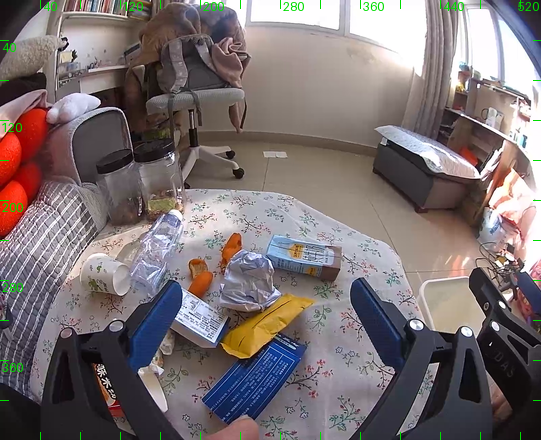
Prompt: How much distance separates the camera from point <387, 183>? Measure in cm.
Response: Approximately 124.1 centimeters

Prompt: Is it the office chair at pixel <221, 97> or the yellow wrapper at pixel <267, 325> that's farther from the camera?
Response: The office chair

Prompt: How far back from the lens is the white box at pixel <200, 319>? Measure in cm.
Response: Approximately 22.6 centimeters

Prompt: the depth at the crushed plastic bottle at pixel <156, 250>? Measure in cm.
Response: Approximately 30.1 centimeters

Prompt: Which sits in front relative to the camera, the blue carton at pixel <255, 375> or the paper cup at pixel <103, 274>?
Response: The blue carton

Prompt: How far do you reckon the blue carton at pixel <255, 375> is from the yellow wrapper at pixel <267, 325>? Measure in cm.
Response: Approximately 6.2 centimeters

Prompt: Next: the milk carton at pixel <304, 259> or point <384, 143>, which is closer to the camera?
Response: The milk carton at pixel <304, 259>

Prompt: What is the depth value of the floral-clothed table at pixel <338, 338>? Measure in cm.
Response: Approximately 23.6 centimeters

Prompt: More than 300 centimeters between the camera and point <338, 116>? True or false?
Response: False

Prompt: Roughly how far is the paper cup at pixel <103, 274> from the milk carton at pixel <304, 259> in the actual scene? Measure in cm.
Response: Approximately 31.5 centimeters

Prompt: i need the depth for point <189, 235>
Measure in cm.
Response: Approximately 39.0 centimeters

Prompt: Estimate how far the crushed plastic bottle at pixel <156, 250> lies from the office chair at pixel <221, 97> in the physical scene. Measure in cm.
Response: Approximately 80.0 centimeters

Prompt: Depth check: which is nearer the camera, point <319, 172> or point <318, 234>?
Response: Point <318, 234>

